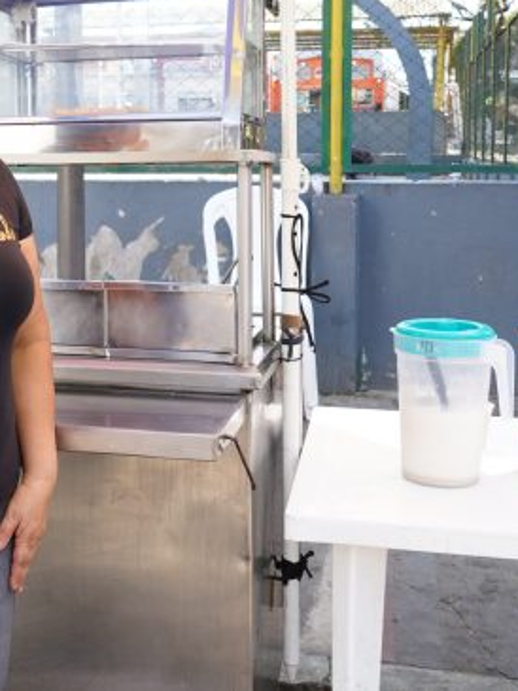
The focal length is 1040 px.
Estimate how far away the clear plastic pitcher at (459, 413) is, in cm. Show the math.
Endpoints: (451, 317), (451, 488)
Actual size: about 32.3 cm
Apparent size = 488 - 317 = 171 px
Distance from the camera = focal length * actual size / apparent size = 1040 * 32.3 / 171 = 196.4 cm
